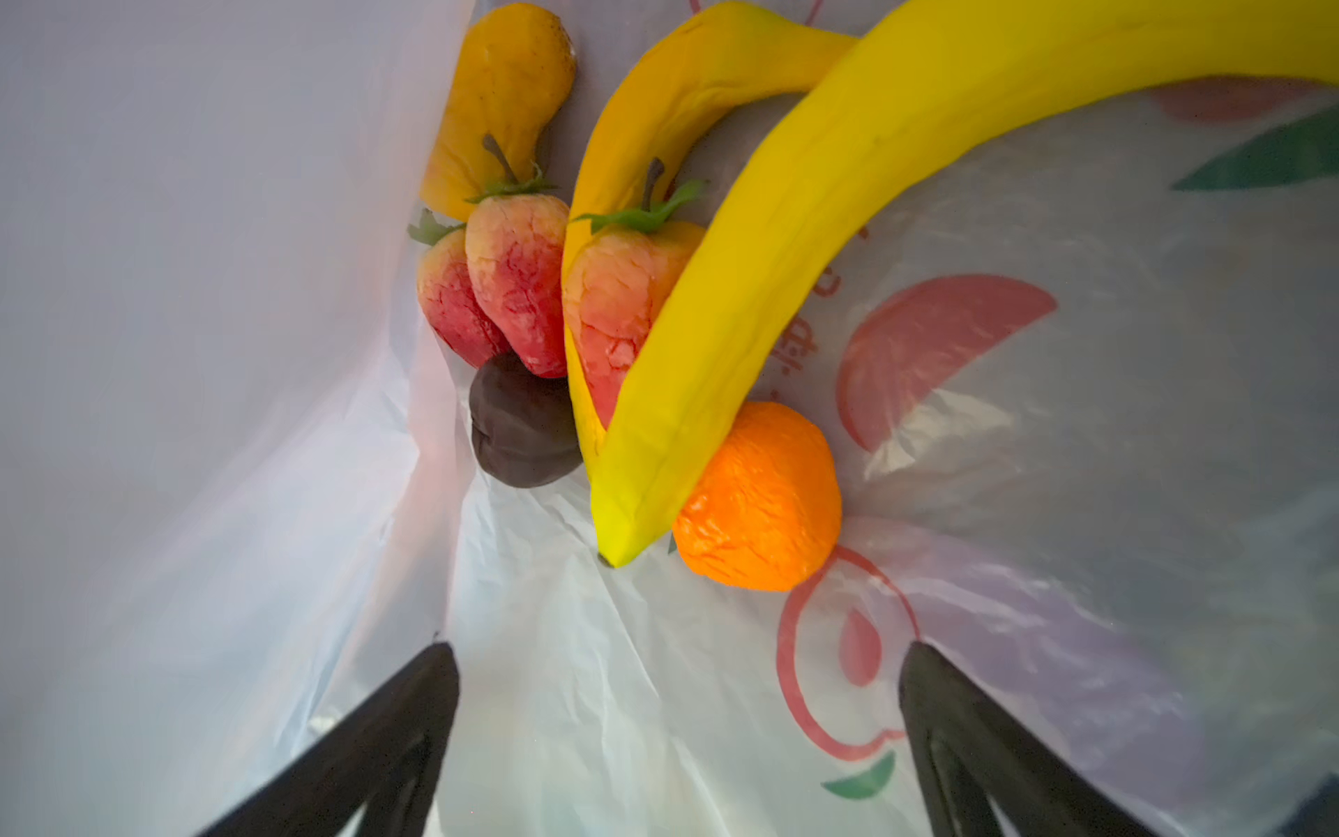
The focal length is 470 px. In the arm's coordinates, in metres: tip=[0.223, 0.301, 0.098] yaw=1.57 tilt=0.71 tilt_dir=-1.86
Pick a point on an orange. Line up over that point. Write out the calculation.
Orange: at (760, 499)
Where the gripper would land: (793, 556)
Offset right in the picture ≈ -0.010 m
Offset up in the picture ≈ 0.015 m
Picture right, in the arm's axes = (cos(yaw), sin(yaw)) = (cos(1.57), sin(1.57)) = (0.001, 1.000)
Picture up, in the arm's axes = (-sin(yaw), cos(yaw)) = (-1.000, 0.001)
Move = offset right × picture right + offset up × picture up = -0.010 × (0.001, 1.000) + 0.015 × (-1.000, 0.001) = (-0.015, -0.010) m
Goal = tip + move = (0.223, 0.301) + (-0.015, -0.010) = (0.208, 0.291) m
Distance to move = √((-0.015)² + (-0.010)²) = 0.018 m
Already lined up (within 0.02 m)? 0.018 < 0.02, so yes
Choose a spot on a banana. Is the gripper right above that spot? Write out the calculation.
Banana: at (796, 254)
Where the gripper would land: (793, 556)
Offset right in the picture ≈ -0.002 m
Offset up in the picture ≈ 0.077 m
Picture right, in the arm's axes = (cos(yaw), sin(yaw)) = (cos(1.57), sin(1.57)) = (0.001, 1.000)
Picture up, in the arm's axes = (-sin(yaw), cos(yaw)) = (-1.000, 0.001)
Move = offset right × picture right + offset up × picture up = -0.002 × (0.001, 1.000) + 0.077 × (-1.000, 0.001) = (-0.077, -0.002) m
Goal = tip + move = (0.223, 0.301) + (-0.077, -0.002) = (0.146, 0.299) m
Distance to move = √((-0.077)² + (-0.002)²) = 0.077 m
Lined up (within 0.02 m)? 0.077 ≥ 0.02, so no
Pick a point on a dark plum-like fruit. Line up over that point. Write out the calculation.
Dark plum-like fruit: at (522, 427)
Where the gripper would land: (793, 556)
Offset right in the picture ≈ -0.118 m
Offset up in the picture ≈ 0.014 m
Picture right, in the arm's axes = (cos(yaw), sin(yaw)) = (cos(1.57), sin(1.57)) = (0.001, 1.000)
Picture up, in the arm's axes = (-sin(yaw), cos(yaw)) = (-1.000, 0.001)
Move = offset right × picture right + offset up × picture up = -0.118 × (0.001, 1.000) + 0.014 × (-1.000, 0.001) = (-0.014, -0.118) m
Goal = tip + move = (0.223, 0.301) + (-0.014, -0.118) = (0.209, 0.183) m
Distance to move = √((-0.014)² + (-0.118)²) = 0.119 m
Already lined up (within 0.02 m)? 0.119 ≥ 0.02, so no
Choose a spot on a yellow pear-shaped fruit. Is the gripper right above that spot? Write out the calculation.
Yellow pear-shaped fruit: at (499, 95)
Where the gripper would land: (793, 556)
Offset right in the picture ≈ -0.129 m
Offset up in the picture ≈ 0.132 m
Picture right, in the arm's axes = (cos(yaw), sin(yaw)) = (cos(1.57), sin(1.57)) = (0.001, 1.000)
Picture up, in the arm's axes = (-sin(yaw), cos(yaw)) = (-1.000, 0.001)
Move = offset right × picture right + offset up × picture up = -0.129 × (0.001, 1.000) + 0.132 × (-1.000, 0.001) = (-0.132, -0.129) m
Goal = tip + move = (0.223, 0.301) + (-0.132, -0.129) = (0.091, 0.172) m
Distance to move = √((-0.132)² + (-0.129)²) = 0.185 m
Lined up (within 0.02 m)? 0.185 ≥ 0.02, so no
